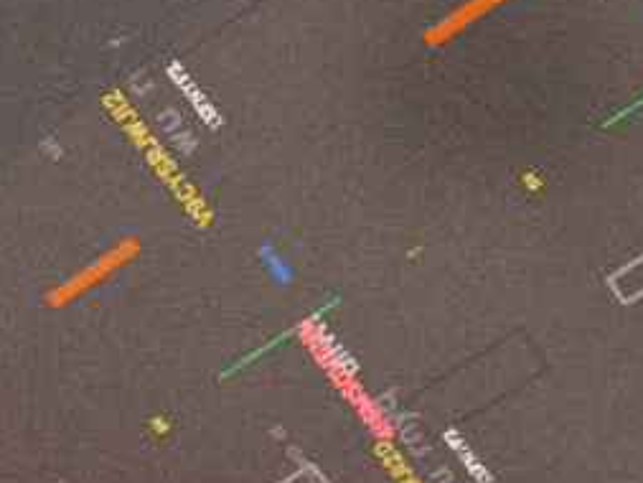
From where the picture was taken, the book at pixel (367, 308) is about 0.19 m away.
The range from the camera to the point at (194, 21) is 0.21 m.
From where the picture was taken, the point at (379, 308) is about 0.19 m away.
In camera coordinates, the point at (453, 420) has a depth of 0.20 m.
